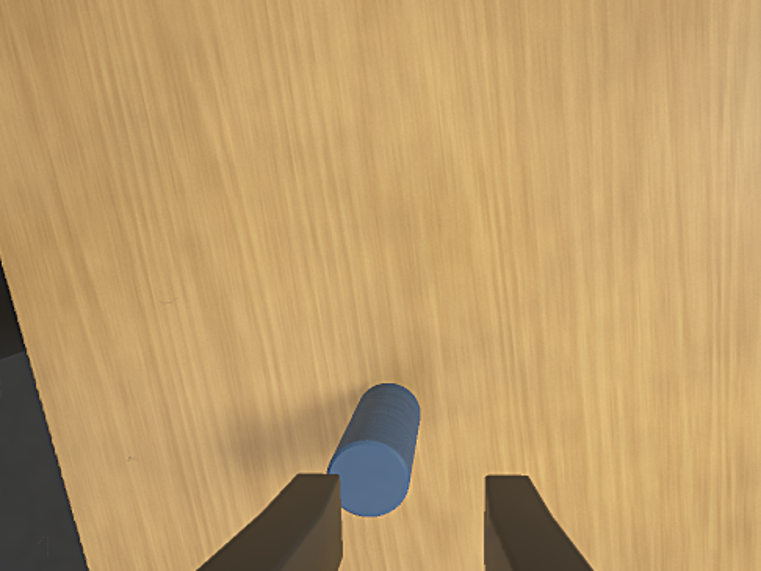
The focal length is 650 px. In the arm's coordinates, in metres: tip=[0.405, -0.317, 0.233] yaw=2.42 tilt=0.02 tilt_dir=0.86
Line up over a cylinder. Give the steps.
Cylinder: at (378, 451)
Where the gripper would land: (438, 330)
Gap right in the picture ≈ -0.019 m
Gap up in the picture ≈ -0.027 m
Picture right, in the arm's axes = (cos(yaw), sin(yaw)) = (cos(2.42), sin(2.42)) = (-0.751, 0.661)
Picture up, in the arm's axes = (-sin(yaw), cos(yaw)) = (-0.661, -0.751)
Move = gap right × picture right + gap up × picture up = -0.019 × (-0.751, 0.661) + (-0.027) × (-0.661, -0.751) = (0.032, 0.008) m
Goal = tip + move = (0.405, -0.317) + (0.032, 0.008) = (0.437, -0.309) m
Distance to move = √(0.032² + 0.008²) = 0.033 m
Lined up already (within 0.02 m)? 0.033 ≥ 0.02, so no
